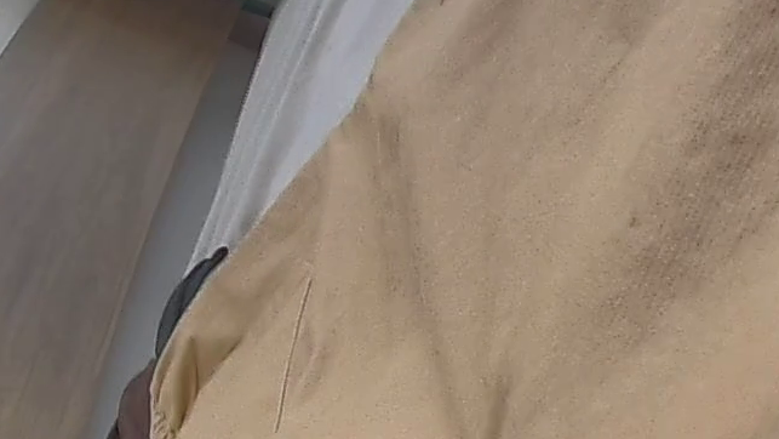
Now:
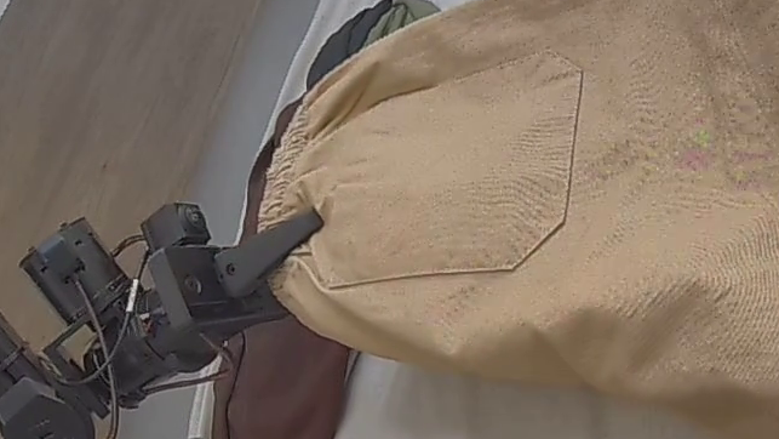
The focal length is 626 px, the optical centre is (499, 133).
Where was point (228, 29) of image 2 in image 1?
[112, 271]
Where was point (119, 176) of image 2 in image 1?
out of view
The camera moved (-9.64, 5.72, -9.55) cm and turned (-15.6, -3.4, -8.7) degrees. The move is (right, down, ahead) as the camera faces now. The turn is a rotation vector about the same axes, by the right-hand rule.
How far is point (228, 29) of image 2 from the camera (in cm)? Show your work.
In image 1: (112, 271)
Lens distortion: too large to triangulate
Depth by eye ~ 103.6 cm
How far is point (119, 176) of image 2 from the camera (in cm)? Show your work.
In image 1: out of view, so can't triangulate
Depth by eye ~ 87.3 cm
